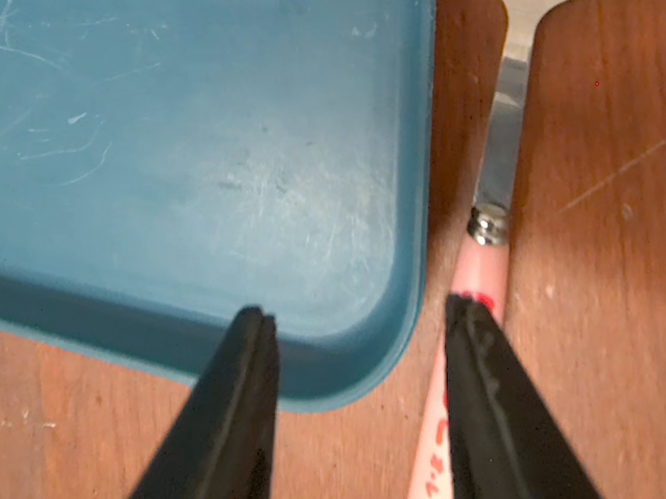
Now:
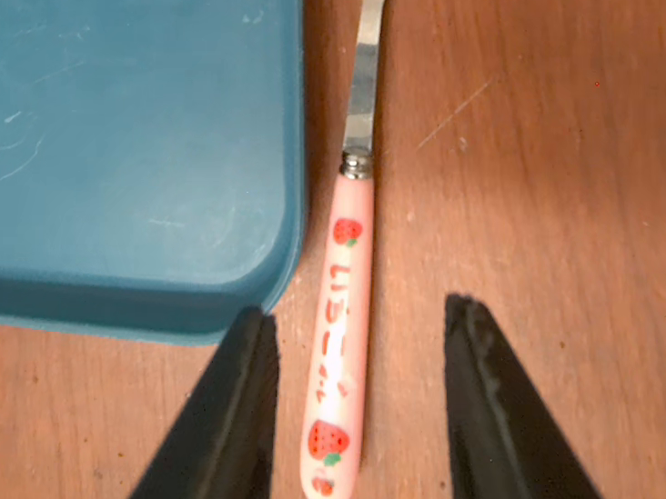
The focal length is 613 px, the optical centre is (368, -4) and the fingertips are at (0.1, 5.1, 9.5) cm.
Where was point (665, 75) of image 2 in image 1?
out of view
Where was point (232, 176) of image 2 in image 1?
[331, 214]
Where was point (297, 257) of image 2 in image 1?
[413, 321]
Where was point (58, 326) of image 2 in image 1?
[125, 360]
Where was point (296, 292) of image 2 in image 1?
[405, 358]
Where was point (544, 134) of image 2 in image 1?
out of view
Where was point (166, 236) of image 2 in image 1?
[249, 273]
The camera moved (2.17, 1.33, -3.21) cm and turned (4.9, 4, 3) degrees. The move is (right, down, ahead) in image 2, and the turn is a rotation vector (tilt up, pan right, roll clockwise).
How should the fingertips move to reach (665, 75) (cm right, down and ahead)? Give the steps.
In image 1: out of view, so can't triangulate
Depth by eye: about 14.2 cm
Right of the camera = (x - centre x) * depth / focal length = (665 - 368) * 14.2 / 613 = 6.9 cm
Down from the camera = (y - centre y) * depth / focal length = (75 - (-4)) * 14.2 / 613 = 1.8 cm
Offset = (right, down, depth) - fingertips = (6.9, 1.8, 14.2) - (0.1, 5.1, 9.5) = (6.8, -3.3, 4.7) cm
If I closed now, would that point be between the fingertips? no
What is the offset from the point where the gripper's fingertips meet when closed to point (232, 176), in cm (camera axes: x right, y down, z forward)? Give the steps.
In image 1: (331, 214)
Lens distortion: small
With the camera's turn undone = (331, 214) rotated by (-4.9, -4, -3) degrees = (299, 280)
Parallax in y = 280 - 176 = 104 px
Pixels from centre = 280 - (-4) = 284 px
Depth = (focal length * move down - pixels from centre * move ahead) / parallax = (613 * 1.33 - 284 * (-3.21)) / 104 = (815.29 - (-911.64)) / 104 = 1726.93 / 104 = 16.6 cm
Right of the camera: about -3.7 cm
Down from the camera: about 4.6 cm
Offset = (right, down, depth) - fingertips = (-3.7, 4.6, 16.6) - (0.1, 5.1, 9.5) = (-3.8, -0.5, 7.1) cm
If I closed now, would that point be between the fingertips? no
